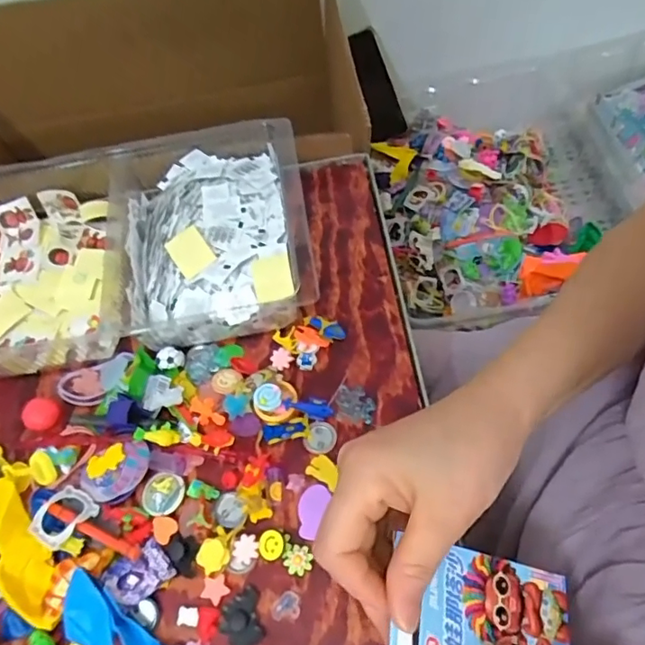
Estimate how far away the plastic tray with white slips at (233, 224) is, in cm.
47.5
